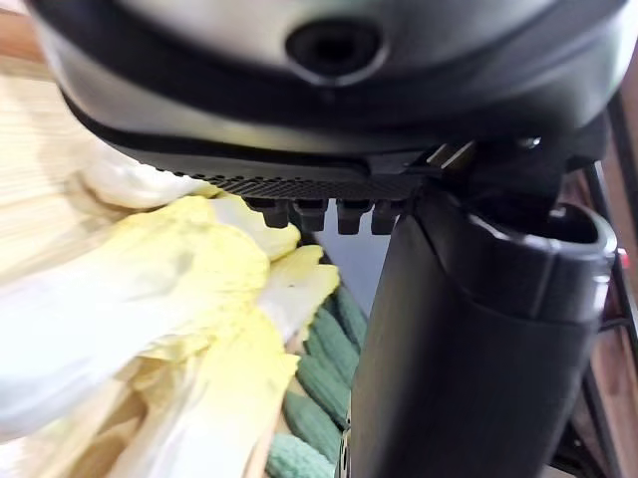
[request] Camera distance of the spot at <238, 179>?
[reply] 7.3 cm
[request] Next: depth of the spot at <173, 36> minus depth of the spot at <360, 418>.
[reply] -4.3 cm
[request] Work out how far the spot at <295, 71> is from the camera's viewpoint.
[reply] 4.2 cm
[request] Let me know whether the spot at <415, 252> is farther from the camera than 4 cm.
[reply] yes
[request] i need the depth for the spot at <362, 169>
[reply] 6.2 cm
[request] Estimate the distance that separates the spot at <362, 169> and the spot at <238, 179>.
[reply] 3.1 cm
